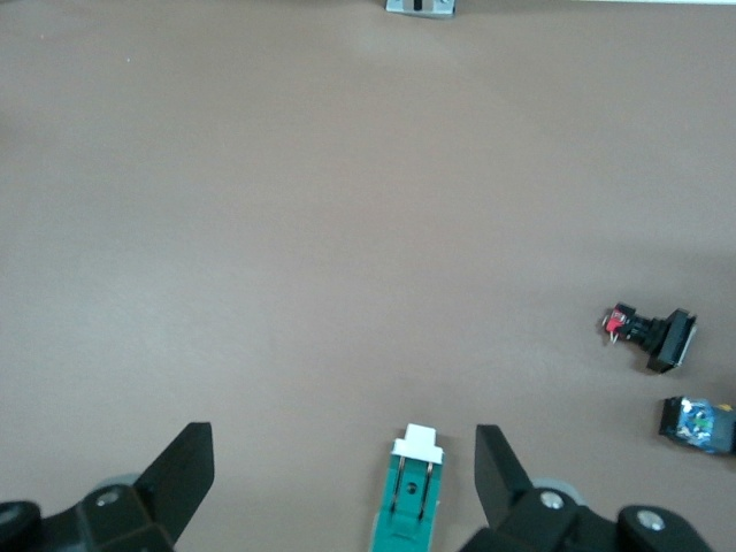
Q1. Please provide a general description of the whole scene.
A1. A gripper with two black fingers is positioned over a plain, largely empty greyish-beige surface. A few small component-like objects are scattered near the right side and the bottom, and another is partly visible at the top edge.

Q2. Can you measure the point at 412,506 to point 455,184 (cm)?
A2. 30.9

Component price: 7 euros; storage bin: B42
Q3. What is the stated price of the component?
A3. 7 euros

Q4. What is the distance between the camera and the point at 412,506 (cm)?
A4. 33.9

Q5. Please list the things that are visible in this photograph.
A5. The photograph shows two black gripper fingers, several small component-like objects, and a plain greyish-beige surface.

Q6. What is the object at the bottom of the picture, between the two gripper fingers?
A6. A green component with a white tip

